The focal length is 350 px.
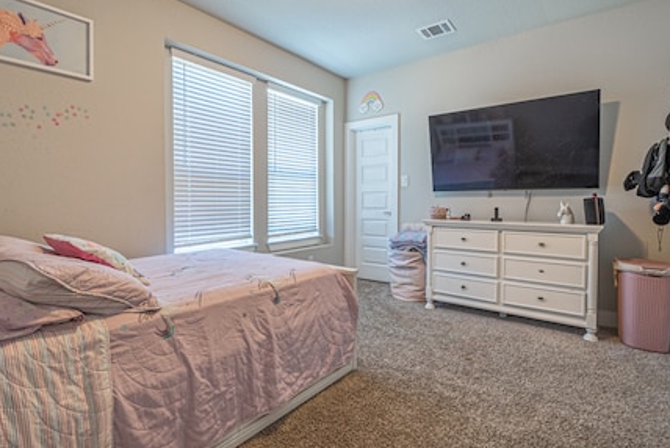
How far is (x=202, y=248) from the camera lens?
3.07 m

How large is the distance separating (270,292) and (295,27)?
8.28 feet

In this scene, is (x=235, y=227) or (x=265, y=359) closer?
(x=265, y=359)

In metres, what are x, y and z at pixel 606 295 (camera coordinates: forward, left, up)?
(3.08, -2.27, -0.57)

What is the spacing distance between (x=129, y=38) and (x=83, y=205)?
3.99 feet

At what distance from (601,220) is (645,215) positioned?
376 mm

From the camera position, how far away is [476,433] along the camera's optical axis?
1.67 metres

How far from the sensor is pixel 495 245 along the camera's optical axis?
3110 mm

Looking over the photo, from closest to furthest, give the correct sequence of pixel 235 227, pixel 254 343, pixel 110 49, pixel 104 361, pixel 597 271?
pixel 104 361, pixel 254 343, pixel 110 49, pixel 597 271, pixel 235 227

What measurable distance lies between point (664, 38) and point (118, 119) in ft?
13.5

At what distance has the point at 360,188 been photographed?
452cm

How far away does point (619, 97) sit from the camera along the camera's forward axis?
114 inches

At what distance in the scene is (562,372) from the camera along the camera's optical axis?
225cm

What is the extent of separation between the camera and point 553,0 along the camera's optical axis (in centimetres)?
271

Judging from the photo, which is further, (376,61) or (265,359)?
(376,61)

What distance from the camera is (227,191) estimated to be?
129 inches

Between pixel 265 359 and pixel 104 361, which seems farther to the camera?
pixel 265 359

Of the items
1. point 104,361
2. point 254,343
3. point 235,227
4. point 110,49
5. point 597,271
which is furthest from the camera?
point 235,227

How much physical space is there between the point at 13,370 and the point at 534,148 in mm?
3594

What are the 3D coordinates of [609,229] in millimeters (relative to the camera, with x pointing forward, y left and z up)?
(3029, -2290, -23)

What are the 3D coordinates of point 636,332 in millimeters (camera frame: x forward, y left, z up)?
(2572, -2081, -734)

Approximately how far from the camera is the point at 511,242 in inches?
119

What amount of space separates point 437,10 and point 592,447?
2.97m
